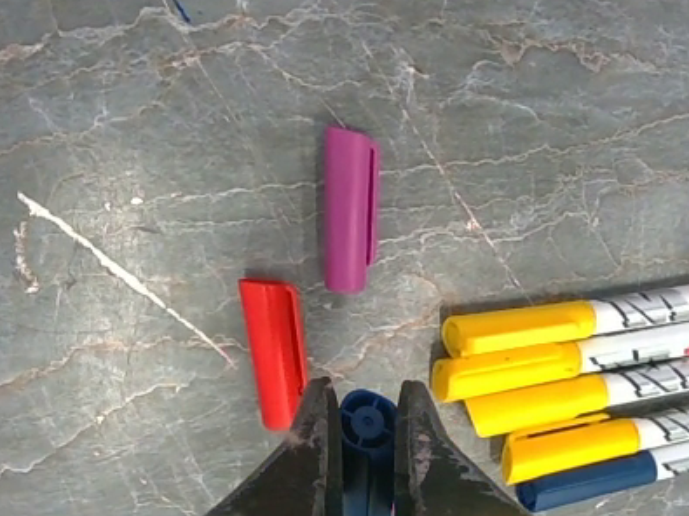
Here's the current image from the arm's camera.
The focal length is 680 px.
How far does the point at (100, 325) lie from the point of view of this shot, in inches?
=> 7.2 inches.
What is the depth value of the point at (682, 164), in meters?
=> 0.192 meters.
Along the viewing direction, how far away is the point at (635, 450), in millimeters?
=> 194 millimeters.
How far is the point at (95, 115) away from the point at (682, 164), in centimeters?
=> 16.0 centimeters.
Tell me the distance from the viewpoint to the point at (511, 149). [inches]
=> 7.3 inches.
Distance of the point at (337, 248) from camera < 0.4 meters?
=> Yes.
